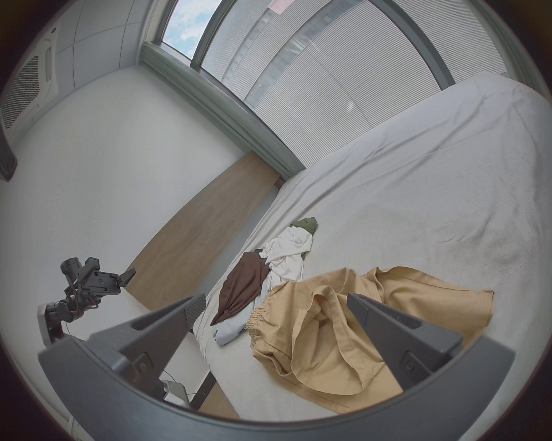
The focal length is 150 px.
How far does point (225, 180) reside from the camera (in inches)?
44.43

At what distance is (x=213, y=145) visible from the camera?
4.065 ft

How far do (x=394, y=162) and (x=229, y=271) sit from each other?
3.141ft

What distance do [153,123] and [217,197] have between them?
93.4 cm

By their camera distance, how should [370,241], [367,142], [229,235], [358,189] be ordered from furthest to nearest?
[229,235] > [367,142] > [358,189] > [370,241]

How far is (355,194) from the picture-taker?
0.476 metres

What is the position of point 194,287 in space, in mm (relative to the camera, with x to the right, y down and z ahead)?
(-484, 402, 788)

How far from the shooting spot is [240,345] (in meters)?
0.357

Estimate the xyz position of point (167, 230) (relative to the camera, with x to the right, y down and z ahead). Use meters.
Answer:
(-0.668, 0.060, 0.806)

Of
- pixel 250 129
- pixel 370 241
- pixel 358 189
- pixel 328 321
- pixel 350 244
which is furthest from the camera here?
pixel 250 129

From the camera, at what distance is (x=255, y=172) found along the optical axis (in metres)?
1.316

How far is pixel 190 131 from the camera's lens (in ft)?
3.674

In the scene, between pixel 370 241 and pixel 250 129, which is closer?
pixel 370 241

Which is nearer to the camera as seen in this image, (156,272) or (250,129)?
(156,272)

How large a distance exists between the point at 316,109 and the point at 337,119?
18.2cm

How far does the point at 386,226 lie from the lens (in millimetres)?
297

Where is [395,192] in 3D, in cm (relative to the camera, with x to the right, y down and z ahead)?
(32.8, -7.8, 33.4)

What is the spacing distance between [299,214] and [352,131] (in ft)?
2.847

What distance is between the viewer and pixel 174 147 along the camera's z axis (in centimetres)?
100.5

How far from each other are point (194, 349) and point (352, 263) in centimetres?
96.9

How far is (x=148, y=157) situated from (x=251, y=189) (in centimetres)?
87.4

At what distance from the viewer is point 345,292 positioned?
0.225m

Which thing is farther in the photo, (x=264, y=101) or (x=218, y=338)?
(x=264, y=101)
